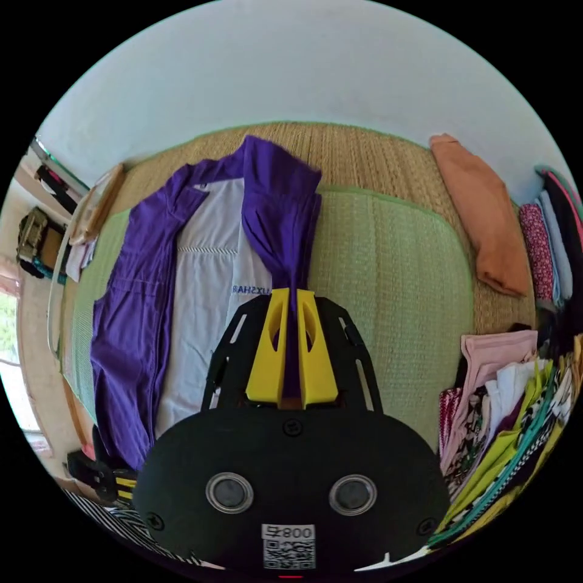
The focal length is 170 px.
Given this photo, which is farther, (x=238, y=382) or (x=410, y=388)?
(x=410, y=388)

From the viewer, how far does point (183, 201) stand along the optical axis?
0.287 metres

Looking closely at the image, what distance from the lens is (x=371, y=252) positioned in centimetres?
24.3

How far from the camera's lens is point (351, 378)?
6.5 centimetres

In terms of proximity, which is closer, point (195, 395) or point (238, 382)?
point (238, 382)

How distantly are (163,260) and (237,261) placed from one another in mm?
168

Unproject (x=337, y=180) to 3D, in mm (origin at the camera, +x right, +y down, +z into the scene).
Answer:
(85, -220, 274)

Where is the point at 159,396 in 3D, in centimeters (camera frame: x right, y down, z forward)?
(-25.8, 19.3, 23.2)

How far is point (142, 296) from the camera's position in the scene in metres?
0.270

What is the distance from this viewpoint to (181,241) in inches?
10.88

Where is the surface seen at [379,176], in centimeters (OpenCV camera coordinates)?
(17.7, -24.3, 27.0)

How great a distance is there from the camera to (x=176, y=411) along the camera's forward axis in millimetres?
226

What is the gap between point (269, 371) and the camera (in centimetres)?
6.7

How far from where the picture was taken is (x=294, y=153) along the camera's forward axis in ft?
0.962

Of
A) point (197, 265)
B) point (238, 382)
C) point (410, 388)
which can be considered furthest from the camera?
point (197, 265)

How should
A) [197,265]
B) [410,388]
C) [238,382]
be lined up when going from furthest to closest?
1. [197,265]
2. [410,388]
3. [238,382]

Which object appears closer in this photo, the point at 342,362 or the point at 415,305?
the point at 342,362

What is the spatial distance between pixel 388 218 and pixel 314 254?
15.1 cm

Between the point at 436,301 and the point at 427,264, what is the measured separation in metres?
0.064

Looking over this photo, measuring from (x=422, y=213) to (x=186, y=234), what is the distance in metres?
0.458

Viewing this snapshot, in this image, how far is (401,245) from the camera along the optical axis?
0.242 m

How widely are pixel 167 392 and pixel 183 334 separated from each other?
12.6cm

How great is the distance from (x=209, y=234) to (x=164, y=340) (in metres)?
0.209
